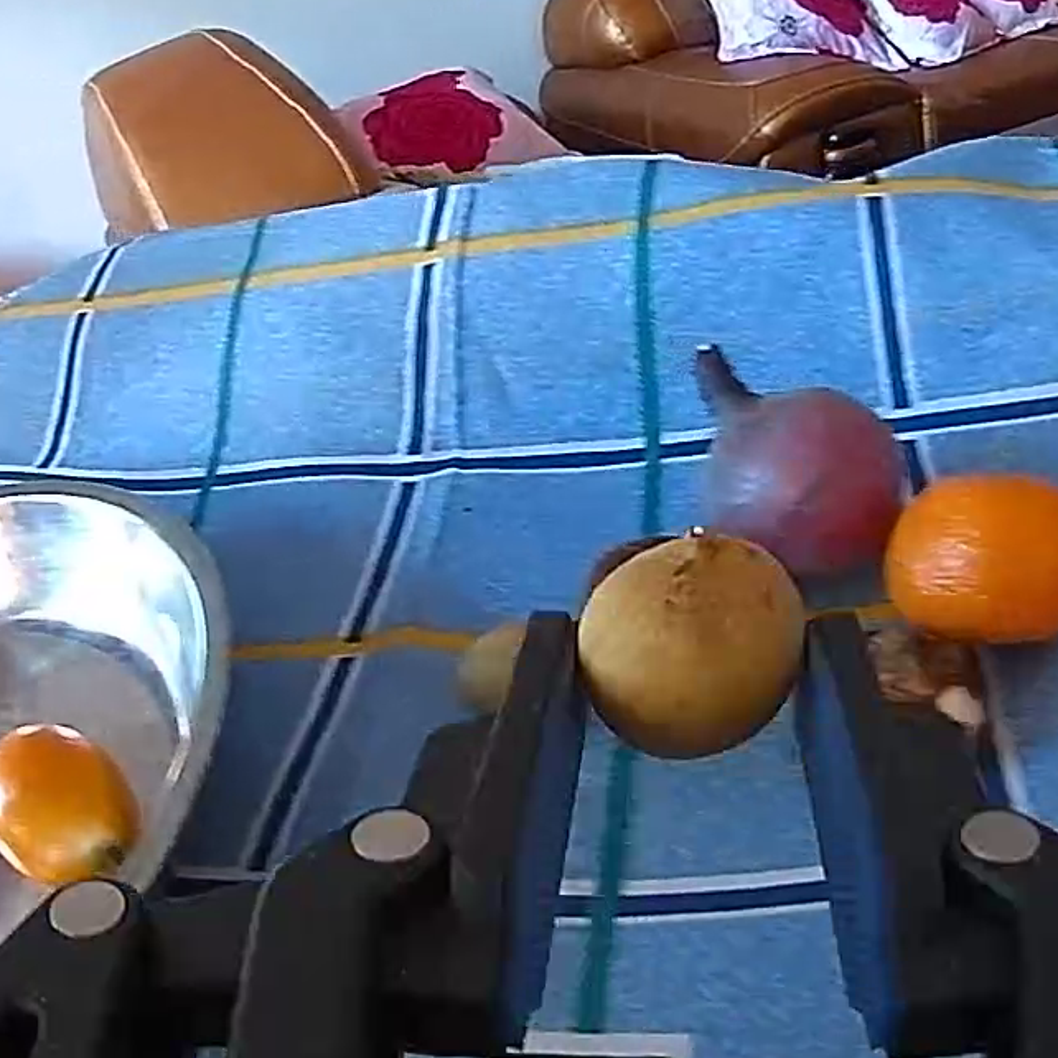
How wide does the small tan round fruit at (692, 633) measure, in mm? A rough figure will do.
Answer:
26 millimetres
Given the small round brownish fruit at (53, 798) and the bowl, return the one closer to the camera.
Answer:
the small round brownish fruit
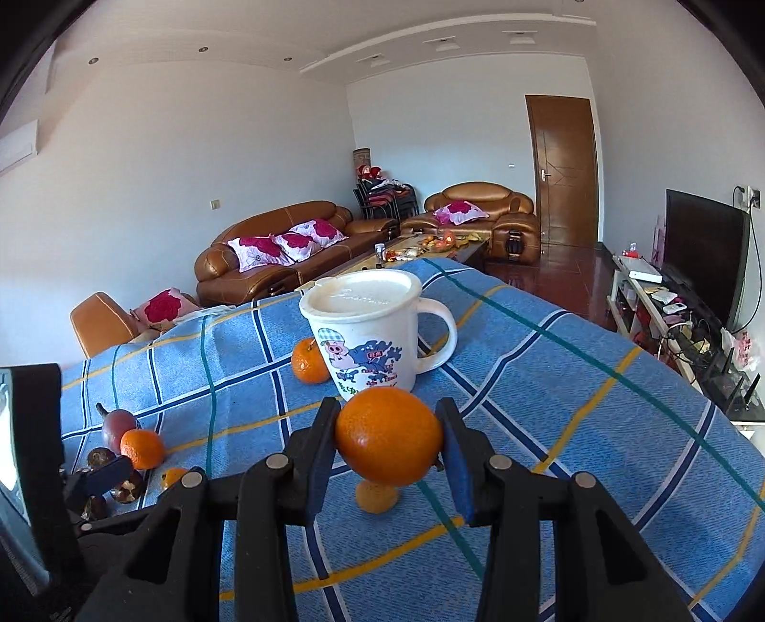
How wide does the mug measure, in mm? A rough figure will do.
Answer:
101 millimetres
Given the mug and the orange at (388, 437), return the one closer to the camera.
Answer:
the orange
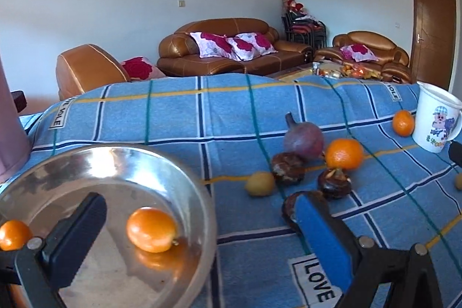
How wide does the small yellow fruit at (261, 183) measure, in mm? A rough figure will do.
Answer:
30 millimetres
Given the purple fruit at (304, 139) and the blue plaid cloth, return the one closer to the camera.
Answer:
the purple fruit
